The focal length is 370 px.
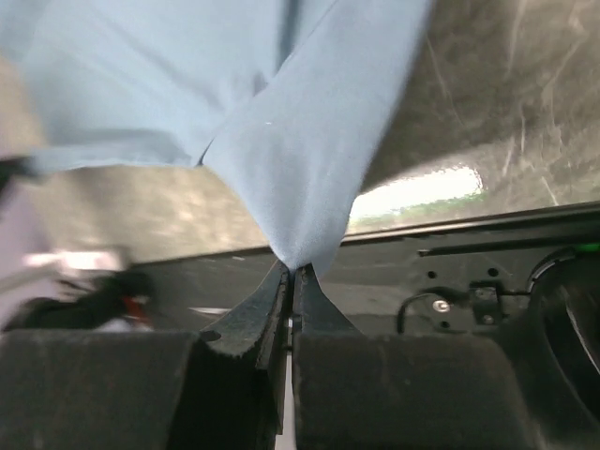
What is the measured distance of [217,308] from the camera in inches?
17.36

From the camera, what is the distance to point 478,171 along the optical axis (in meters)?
0.23

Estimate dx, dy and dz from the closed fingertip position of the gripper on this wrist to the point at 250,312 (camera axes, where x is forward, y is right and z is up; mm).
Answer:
(-58, -9, -4)

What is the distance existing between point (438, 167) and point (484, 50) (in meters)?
0.07

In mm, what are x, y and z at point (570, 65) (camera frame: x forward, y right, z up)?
(184, 133, 80)

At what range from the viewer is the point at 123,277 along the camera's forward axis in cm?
55.0

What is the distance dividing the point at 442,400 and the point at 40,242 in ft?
2.94

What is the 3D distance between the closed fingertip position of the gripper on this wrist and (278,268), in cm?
1.7

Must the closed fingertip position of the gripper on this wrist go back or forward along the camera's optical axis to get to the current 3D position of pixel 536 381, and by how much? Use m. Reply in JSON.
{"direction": "back", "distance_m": 0.037}

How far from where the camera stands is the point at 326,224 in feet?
0.62

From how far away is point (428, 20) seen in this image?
212 mm

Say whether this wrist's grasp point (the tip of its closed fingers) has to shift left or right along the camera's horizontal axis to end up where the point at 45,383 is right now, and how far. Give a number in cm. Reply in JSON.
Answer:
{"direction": "left", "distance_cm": 1.7}

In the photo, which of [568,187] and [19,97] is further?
[19,97]

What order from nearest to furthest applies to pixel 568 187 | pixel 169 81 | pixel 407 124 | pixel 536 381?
pixel 536 381 < pixel 568 187 < pixel 407 124 < pixel 169 81

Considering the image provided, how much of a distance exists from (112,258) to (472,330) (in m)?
0.47

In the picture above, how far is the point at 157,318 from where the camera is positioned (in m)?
0.54

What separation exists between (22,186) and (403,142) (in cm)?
73.5

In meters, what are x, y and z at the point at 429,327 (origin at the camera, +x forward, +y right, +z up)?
(0.279, 0.093, -0.079)

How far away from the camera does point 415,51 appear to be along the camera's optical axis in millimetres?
222

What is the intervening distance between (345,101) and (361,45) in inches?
1.42

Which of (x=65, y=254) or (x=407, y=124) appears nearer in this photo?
(x=407, y=124)

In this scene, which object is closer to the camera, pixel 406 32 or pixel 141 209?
pixel 406 32

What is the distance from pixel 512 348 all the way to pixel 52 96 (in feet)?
1.96

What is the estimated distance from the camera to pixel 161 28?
1.095ft

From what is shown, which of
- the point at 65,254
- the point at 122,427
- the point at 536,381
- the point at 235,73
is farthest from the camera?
the point at 65,254

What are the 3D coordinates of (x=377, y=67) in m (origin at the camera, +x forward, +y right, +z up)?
(0.229, 0.043, 0.097)

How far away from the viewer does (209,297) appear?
0.44m
